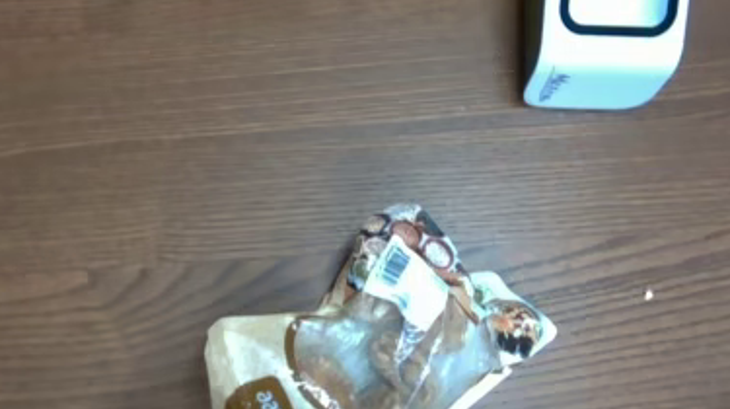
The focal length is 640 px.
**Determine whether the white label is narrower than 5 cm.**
yes

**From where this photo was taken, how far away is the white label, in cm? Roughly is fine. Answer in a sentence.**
The distance between the lens and the white label is 38 cm.

